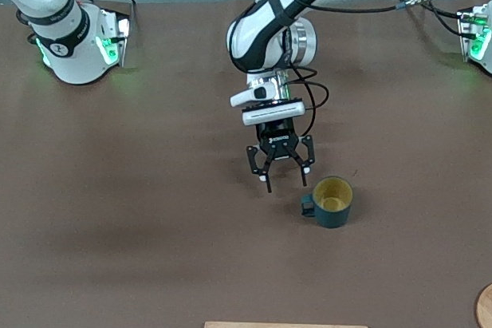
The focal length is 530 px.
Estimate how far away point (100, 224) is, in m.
1.165
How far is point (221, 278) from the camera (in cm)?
111.4
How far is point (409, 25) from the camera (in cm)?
133.9
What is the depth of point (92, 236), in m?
1.152
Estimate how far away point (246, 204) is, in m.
1.170
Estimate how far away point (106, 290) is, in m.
1.112
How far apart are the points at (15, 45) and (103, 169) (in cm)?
44.9
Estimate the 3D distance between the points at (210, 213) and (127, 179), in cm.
21.2
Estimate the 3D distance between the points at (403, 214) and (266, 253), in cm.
31.5
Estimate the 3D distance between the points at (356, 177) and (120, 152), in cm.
55.0
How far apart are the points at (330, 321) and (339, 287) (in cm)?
7.5
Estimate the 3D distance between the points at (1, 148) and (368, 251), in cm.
88.7
